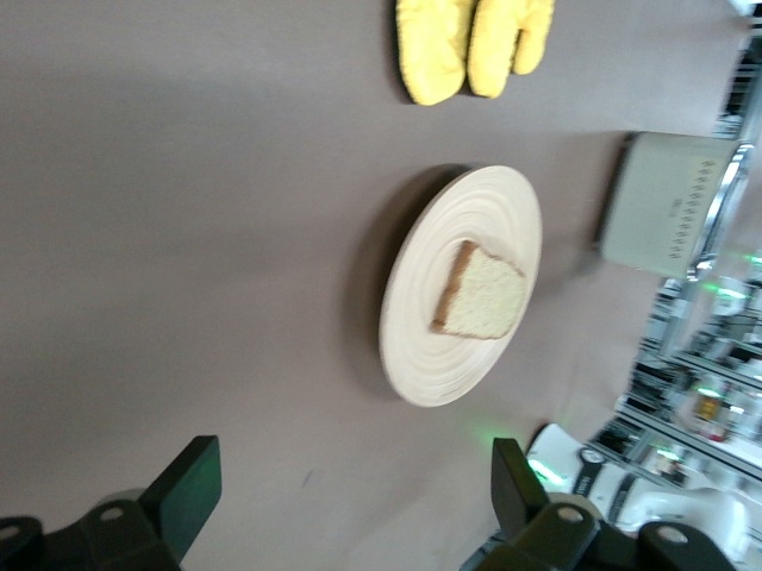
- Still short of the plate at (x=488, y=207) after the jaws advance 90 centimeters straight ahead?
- No.
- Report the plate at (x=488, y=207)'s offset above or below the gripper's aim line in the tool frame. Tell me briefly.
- Shift 13 centimeters up.
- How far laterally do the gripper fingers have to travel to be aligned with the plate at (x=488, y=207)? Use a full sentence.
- The left-right offset of the plate at (x=488, y=207) with respect to the end effector is 13 centimeters to the right.
